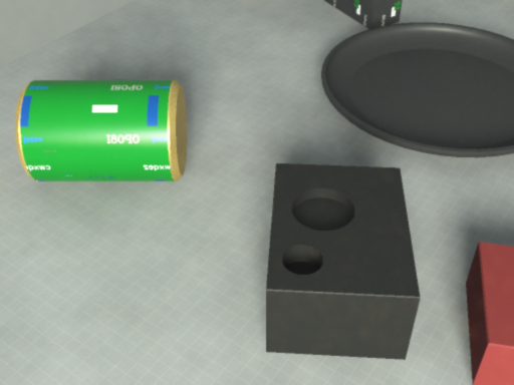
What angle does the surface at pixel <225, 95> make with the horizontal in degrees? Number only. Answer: 0
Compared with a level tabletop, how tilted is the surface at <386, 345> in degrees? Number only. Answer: 90
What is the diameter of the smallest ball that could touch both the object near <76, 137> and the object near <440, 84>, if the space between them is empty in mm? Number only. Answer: 123
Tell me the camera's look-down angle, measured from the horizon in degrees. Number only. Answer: 41
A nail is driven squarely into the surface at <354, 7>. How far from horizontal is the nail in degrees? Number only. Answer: 0
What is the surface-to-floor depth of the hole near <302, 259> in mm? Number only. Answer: 14
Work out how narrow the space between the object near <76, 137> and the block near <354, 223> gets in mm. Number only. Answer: 73
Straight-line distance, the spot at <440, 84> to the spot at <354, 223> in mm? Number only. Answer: 264
